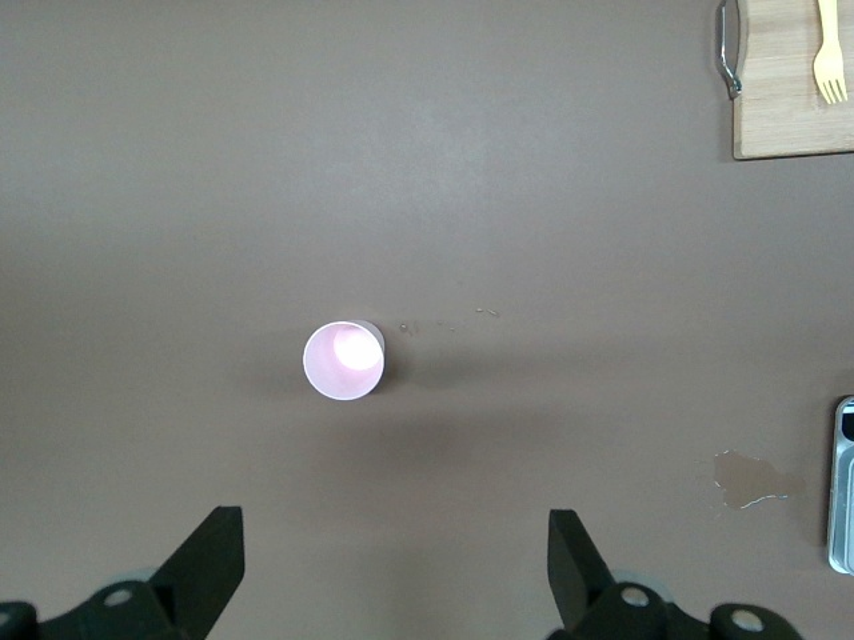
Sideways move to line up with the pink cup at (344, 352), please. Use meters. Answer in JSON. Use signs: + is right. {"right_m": -0.084}
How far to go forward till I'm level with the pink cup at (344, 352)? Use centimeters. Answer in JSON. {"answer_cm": 39.9}
